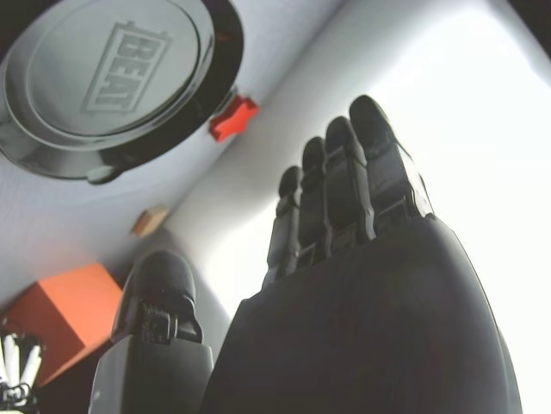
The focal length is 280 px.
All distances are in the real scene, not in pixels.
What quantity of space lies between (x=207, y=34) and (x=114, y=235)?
0.971 ft

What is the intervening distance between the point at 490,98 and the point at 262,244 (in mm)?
335

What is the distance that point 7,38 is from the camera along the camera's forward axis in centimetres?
10.1

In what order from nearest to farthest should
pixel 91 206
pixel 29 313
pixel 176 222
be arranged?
1. pixel 91 206
2. pixel 29 313
3. pixel 176 222

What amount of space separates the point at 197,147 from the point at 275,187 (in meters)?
0.11

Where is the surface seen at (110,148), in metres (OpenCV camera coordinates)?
(-0.136, -0.053, 0.209)

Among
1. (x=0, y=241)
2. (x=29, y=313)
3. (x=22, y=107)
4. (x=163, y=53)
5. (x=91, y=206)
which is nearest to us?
(x=22, y=107)

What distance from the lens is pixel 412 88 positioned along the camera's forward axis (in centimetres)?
30.2

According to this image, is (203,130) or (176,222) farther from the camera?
(176,222)

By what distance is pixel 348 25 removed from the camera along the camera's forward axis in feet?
0.95

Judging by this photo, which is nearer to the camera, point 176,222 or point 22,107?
point 22,107

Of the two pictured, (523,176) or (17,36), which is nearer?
(17,36)

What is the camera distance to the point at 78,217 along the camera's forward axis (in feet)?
0.92

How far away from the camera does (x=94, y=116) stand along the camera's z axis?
0.586 ft

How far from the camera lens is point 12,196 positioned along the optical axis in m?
0.20

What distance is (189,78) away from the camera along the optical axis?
210 mm

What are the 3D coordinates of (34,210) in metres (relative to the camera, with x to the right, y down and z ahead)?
(-0.209, -0.008, 0.223)

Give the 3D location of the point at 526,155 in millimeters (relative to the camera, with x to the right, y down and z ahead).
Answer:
(249, -69, 301)

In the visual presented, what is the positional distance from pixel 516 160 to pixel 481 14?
0.15 metres

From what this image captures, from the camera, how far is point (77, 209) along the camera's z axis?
0.869 feet

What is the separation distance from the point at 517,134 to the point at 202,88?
0.32 m

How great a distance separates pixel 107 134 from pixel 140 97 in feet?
0.12

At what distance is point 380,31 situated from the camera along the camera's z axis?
0.29m
